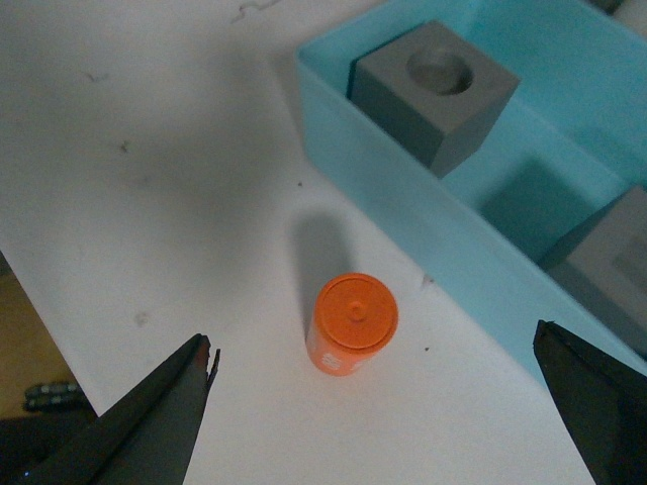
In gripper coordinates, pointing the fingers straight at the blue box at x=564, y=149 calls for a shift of 22.0 centimeters to the right and 4.0 centimeters down.
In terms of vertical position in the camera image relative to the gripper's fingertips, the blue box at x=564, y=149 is further up.
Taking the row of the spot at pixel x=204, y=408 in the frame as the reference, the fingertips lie above it.
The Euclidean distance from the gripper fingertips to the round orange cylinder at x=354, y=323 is 11.0 centimeters.
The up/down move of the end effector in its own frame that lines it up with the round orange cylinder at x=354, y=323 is 6.9 centimeters down.
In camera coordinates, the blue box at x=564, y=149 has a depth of 38.1 centimeters.
